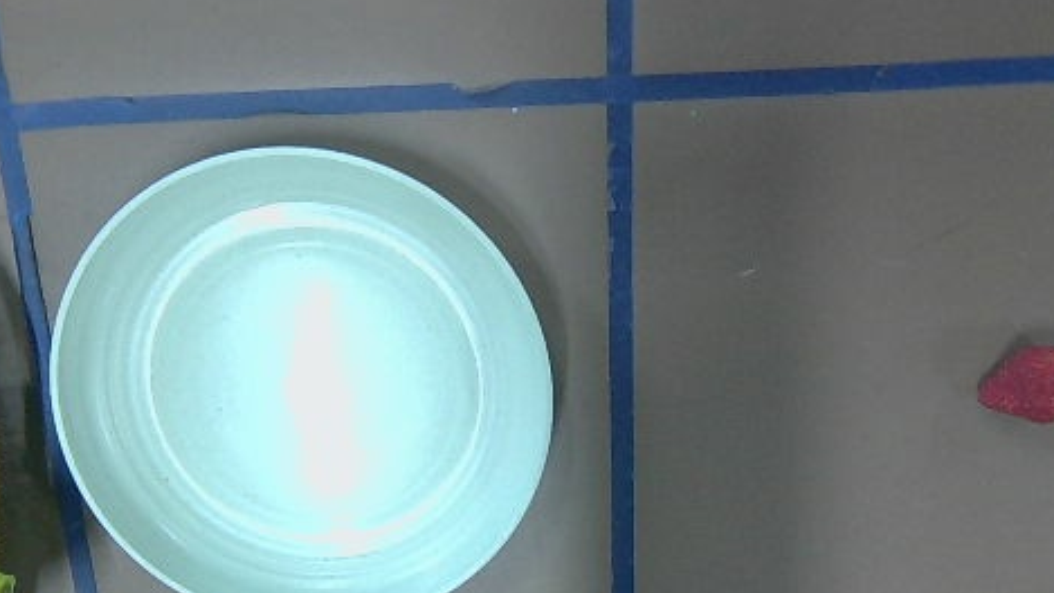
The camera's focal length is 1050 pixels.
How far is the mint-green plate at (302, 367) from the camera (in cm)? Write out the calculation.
True size ≈ 19.3 cm
Edge pixels: (52, 388), (549, 388)
Apparent size = 549 - 52 = 497 px
Distance from the camera = focal length × true size / apparent size = 1050 × 19.3 / 497 = 40.8 cm
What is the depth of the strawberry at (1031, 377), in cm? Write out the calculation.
True size ≈ 3.0 cm
Edge pixels: (1031, 347), (1031, 421)
Apparent size = 421 - 347 = 74 px
Distance from the camera = focal length × true size / apparent size = 1050 × 3.0 / 74 = 42.6 cm
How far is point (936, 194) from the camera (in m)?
0.413
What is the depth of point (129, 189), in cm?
41.1
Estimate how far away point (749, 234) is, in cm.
41.7
